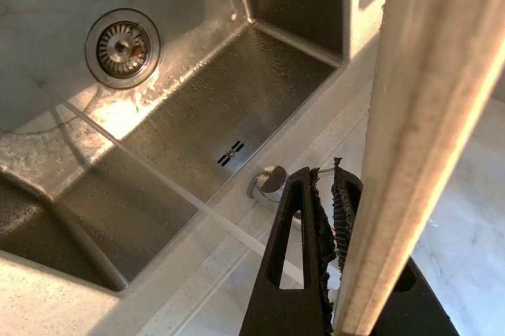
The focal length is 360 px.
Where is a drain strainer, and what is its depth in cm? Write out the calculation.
Location: (123, 43)
Edge pixels: (85, 48), (159, 48)
Size in the image = 159 - 85 = 74 px
Actual size ~ 10.9 cm
Distance from the camera = focal length * actual size / size in the image = 360 * 10.9 / 74 = 53.0 cm
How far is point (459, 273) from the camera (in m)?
0.544
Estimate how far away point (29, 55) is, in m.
0.425
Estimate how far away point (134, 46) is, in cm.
52.6
